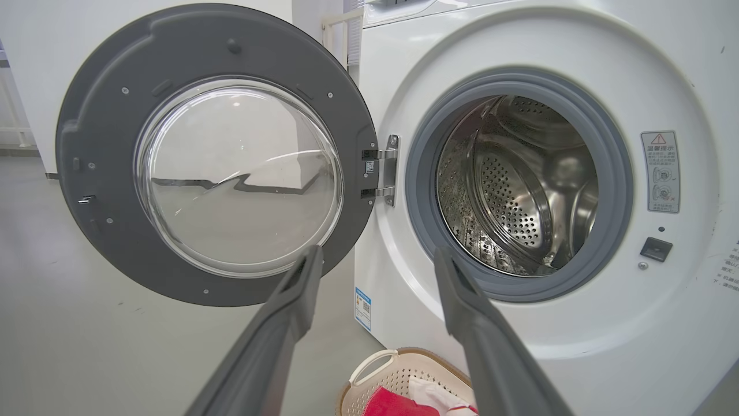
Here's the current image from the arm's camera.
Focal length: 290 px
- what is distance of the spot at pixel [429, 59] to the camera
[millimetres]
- From the viewpoint of this photo, the spot at pixel [429, 59] is 440mm away.
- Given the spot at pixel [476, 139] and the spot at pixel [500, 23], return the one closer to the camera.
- Weighing the spot at pixel [476, 139] against the spot at pixel [500, 23] for camera distance, the nearer is the spot at pixel [500, 23].
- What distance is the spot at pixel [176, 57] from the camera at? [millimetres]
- The spot at pixel [176, 57] has a depth from the camera of 347mm.
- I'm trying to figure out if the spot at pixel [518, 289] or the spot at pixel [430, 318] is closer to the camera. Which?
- Of the two, the spot at pixel [518, 289] and the spot at pixel [430, 318], the one nearest the camera is the spot at pixel [518, 289].
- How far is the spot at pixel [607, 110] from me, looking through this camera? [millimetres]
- The spot at pixel [607, 110] lies at roughly 296mm from the camera.
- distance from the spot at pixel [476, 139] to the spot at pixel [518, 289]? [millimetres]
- The 3D distance between the spot at pixel [476, 139] and the spot at pixel [518, 289] comes to 427mm.
